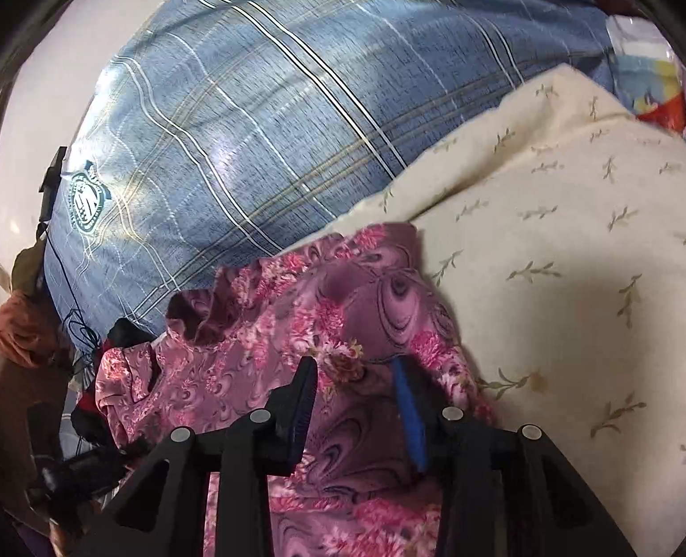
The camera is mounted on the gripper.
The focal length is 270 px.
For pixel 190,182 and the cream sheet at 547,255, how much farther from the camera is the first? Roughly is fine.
15 centimetres

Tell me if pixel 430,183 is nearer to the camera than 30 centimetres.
yes

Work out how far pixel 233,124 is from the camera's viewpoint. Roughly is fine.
22 centimetres

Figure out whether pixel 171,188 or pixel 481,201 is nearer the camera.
pixel 481,201

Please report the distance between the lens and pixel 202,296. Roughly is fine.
28 centimetres

